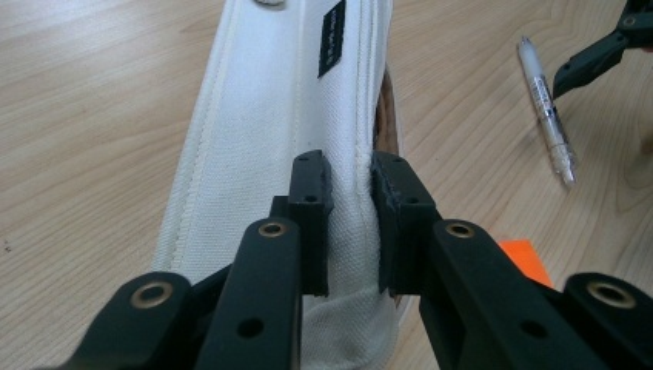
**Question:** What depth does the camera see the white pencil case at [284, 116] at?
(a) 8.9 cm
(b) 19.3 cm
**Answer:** b

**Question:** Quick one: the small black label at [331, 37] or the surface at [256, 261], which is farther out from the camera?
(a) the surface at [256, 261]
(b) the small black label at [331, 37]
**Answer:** b

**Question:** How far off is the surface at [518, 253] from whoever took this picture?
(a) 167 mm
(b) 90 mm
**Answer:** a

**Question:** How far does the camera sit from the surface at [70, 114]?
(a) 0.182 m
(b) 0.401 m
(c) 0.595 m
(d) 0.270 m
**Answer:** a

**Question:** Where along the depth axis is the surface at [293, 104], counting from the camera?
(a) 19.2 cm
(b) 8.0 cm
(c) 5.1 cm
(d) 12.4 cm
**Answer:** a

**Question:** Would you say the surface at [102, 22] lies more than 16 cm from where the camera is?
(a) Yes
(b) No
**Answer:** a

